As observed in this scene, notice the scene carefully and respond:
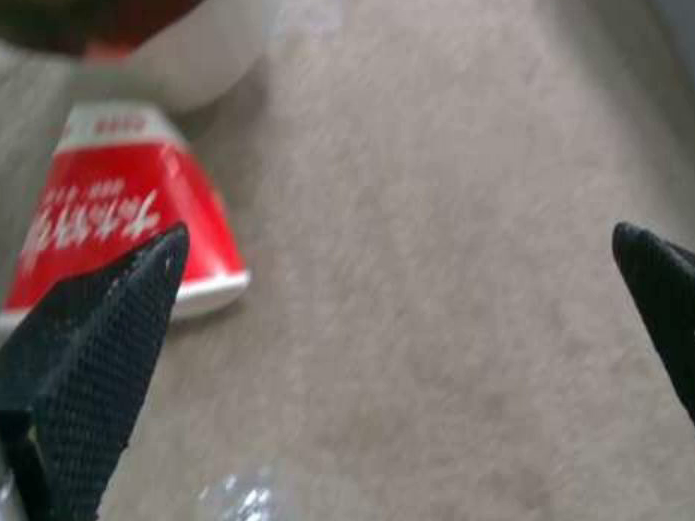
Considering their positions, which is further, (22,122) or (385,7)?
(385,7)

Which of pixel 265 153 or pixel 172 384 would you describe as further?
pixel 265 153

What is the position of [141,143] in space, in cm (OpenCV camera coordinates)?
(-14.9, -6.4, 35.7)

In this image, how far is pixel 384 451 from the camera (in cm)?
34.2

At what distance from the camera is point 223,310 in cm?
37.6

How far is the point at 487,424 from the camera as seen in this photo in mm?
355

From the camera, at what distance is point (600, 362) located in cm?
37.5

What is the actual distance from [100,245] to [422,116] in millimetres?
299

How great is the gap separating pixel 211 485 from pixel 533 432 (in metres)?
0.223

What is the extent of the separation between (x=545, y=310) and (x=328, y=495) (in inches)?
8.12

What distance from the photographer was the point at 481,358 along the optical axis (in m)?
0.377

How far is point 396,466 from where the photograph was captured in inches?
13.29

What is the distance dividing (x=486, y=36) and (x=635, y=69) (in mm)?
170

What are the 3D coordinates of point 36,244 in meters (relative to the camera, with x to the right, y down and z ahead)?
(-0.195, -0.008, 0.313)

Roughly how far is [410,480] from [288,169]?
0.224 m

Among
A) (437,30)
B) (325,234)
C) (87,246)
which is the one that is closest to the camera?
(87,246)

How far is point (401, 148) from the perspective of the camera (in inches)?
18.06

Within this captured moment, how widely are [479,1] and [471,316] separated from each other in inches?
12.65

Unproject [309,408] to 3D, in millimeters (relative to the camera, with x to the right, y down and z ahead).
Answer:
(-26, 76, 349)

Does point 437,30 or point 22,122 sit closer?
point 22,122

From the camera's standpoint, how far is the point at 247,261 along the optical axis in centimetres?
39.8

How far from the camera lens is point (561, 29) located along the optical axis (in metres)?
0.561

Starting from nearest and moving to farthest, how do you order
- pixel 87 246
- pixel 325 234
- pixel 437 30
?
pixel 87 246 < pixel 325 234 < pixel 437 30
